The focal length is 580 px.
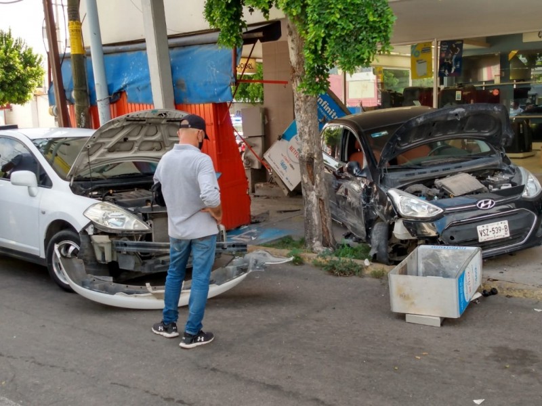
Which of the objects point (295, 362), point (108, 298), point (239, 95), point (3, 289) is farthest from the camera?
point (239, 95)

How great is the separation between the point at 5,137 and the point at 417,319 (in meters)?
5.31

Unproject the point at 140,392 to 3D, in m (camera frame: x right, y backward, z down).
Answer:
(-0.90, -3.99, 1.30)

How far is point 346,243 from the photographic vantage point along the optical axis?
746 cm

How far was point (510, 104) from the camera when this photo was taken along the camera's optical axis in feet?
42.9

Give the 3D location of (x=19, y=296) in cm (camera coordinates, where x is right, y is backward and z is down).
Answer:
(-273, -629, 101)

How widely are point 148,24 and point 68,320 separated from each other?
4961 millimetres

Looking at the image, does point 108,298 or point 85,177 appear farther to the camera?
point 85,177

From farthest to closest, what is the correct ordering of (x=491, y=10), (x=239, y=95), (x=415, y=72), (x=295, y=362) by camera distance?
(x=239, y=95), (x=415, y=72), (x=491, y=10), (x=295, y=362)

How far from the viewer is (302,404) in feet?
12.2

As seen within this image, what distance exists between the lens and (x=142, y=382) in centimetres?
413

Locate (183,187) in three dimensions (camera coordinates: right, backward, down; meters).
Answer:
(-0.68, -4.52, -0.12)

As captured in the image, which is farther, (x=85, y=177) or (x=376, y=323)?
(x=85, y=177)

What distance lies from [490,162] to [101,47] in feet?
20.0

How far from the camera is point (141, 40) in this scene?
424 inches

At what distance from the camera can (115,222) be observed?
5.74 meters

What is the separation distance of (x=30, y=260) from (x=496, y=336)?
499 centimetres

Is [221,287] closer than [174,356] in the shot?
No

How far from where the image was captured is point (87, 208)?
5.84m

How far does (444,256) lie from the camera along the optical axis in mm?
5551

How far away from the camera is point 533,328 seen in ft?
15.9

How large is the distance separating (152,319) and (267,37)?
5.06 metres

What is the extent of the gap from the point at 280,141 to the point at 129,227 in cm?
568
